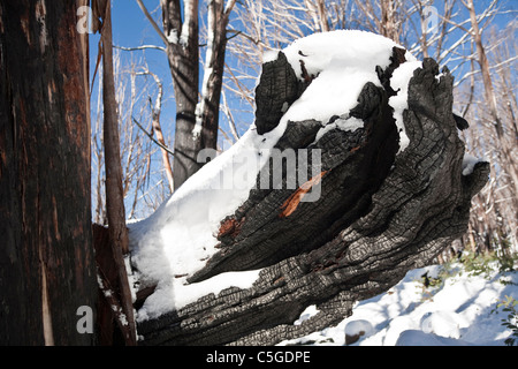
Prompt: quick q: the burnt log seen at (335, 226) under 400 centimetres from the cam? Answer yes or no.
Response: Yes

